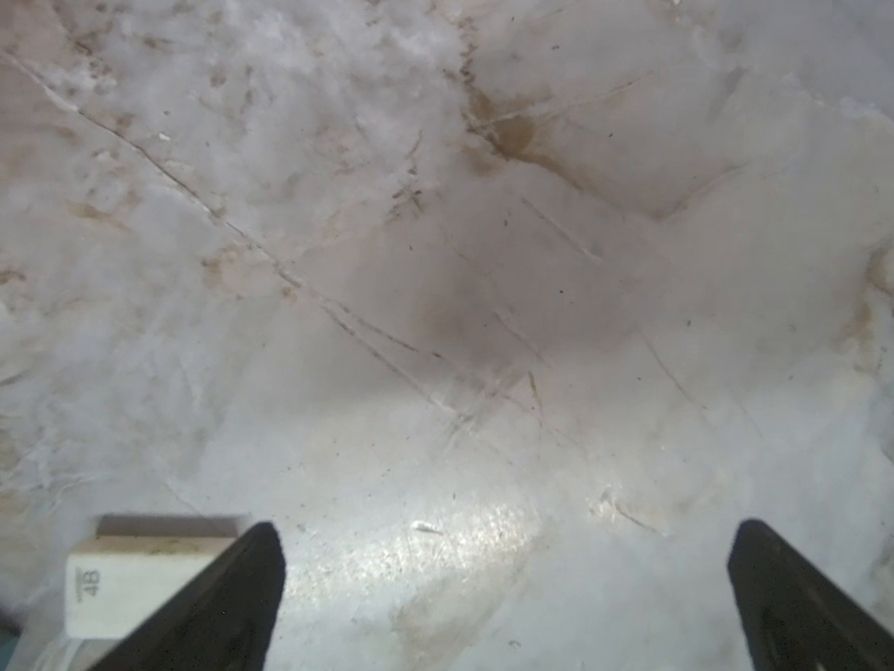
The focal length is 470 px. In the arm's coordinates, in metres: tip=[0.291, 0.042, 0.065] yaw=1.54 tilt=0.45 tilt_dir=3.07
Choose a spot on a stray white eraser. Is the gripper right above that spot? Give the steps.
Stray white eraser: at (123, 571)
Spot straight below the gripper: (510, 451)
Offset right in the image ≈ -0.111 m
Offset up in the image ≈ -0.029 m
Image right, in the arm's axes = (cos(yaw), sin(yaw)) = (cos(1.54), sin(1.54)) = (0.031, 1.000)
Image up, in the arm's axes = (-sin(yaw), cos(yaw)) = (-1.000, 0.031)
Move = offset right × image right + offset up × image up = -0.111 × (0.031, 1.000) + (-0.029) × (-1.000, 0.031) = (0.026, -0.112) m
New position = tip + move = (0.291, 0.042) + (0.026, -0.112) = (0.317, -0.070) m
Distance to move = √(0.026² + (-0.112)²) = 0.115 m
Lined up (within 0.02 m)? 0.115 ≥ 0.02, so no
